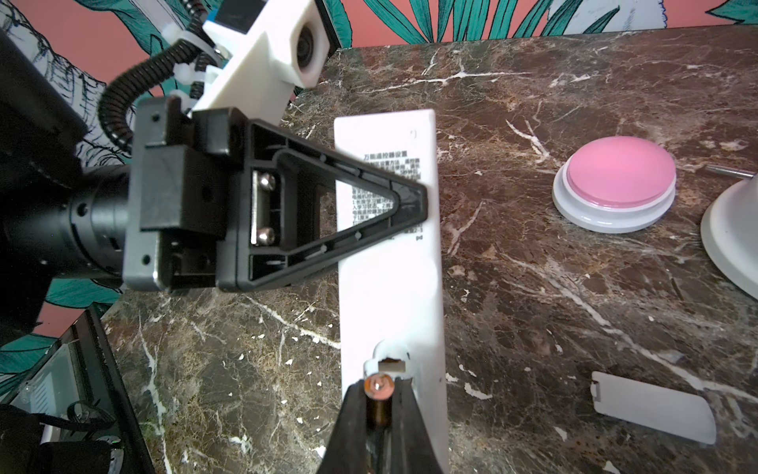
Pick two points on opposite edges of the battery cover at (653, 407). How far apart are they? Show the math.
True span ≈ 2.6 cm
Endpoints: (648, 427), (659, 386)
Span in the image = √((659 − 648)² + (427 − 386)²) = 42 px
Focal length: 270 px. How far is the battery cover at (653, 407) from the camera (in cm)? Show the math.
Distance from the camera = focal length × true span ÷ span in the image = 270 × 2.6 ÷ 42 = 16.7 cm
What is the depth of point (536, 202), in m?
0.273
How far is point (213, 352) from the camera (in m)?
0.330
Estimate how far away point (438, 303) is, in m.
0.118
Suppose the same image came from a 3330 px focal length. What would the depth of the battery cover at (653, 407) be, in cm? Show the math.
Distance from the camera = focal length × true span ÷ span in the image = 3330 × 2.6 ÷ 42 = 206.1 cm
